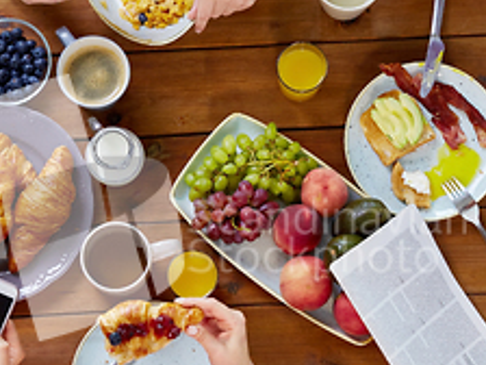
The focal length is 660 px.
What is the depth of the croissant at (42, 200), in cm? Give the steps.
Edge pixels: (64, 146), (15, 270)
Actual span ≈ 26.2 cm
Apparent span = √((64 − 15)² + (270 − 146)²) = 133 px
Depth = focal length × actual span / apparent span = 660 × 26.2 / 133 = 130.0 cm
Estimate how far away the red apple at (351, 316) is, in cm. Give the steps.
Edge pixels: (338, 294), (366, 337)
Actual span ≈ 10.2 cm
Apparent span = √((366 − 338)² + (337 − 294)²) = 51 px
Depth = focal length × actual span / apparent span = 660 × 10.2 / 51 = 132.0 cm
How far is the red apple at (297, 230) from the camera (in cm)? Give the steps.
Edge pixels: (297, 204), (297, 255)
Actual span ≈ 10.3 cm
Apparent span = 255 − 204 = 51 px
Depth = focal length × actual span / apparent span = 660 × 10.3 / 51 = 133.3 cm
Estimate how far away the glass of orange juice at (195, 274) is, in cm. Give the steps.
Edge pixels: (167, 273), (217, 273)
Actual span ≈ 10.2 cm
Apparent span = 217 − 167 = 50 px
Depth = focal length × actual span / apparent span = 660 × 10.2 / 50 = 134.6 cm
